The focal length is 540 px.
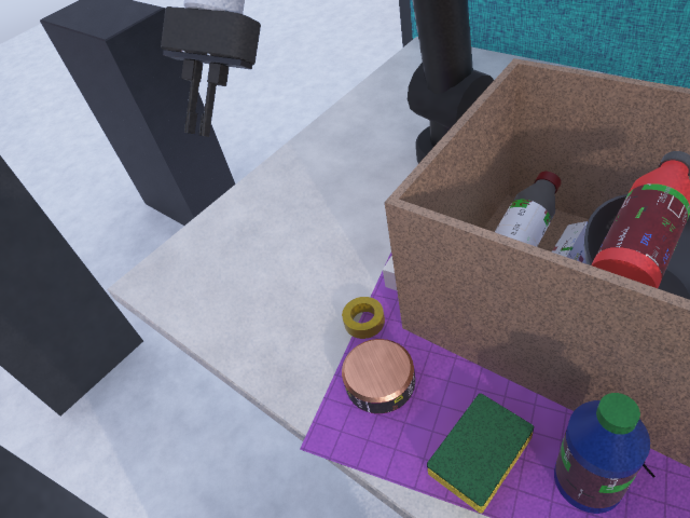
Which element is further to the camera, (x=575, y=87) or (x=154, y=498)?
(x=154, y=498)

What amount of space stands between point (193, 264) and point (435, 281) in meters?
0.426

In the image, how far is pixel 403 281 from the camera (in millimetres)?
621

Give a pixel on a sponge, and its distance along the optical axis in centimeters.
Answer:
[480,451], 55.3 centimeters

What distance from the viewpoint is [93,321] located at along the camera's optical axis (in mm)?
1666

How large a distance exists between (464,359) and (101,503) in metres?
1.298

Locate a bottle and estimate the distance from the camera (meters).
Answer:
(602,453), 0.446 meters

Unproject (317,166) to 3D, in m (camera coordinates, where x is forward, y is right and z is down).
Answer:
(0.964, -0.049, -0.165)

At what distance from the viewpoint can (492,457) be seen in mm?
548

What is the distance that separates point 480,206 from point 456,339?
20.8 cm

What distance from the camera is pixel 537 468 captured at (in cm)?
55.8

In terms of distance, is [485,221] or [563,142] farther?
[485,221]

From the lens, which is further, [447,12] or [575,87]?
[447,12]

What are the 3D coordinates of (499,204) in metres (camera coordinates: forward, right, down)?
(0.816, 0.234, -0.082)

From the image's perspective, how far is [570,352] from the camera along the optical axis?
20.68 inches

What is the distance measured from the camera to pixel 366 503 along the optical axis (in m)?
1.383

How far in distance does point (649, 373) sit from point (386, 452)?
0.906 ft

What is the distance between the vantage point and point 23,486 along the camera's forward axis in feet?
2.335

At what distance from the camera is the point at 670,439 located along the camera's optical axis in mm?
525
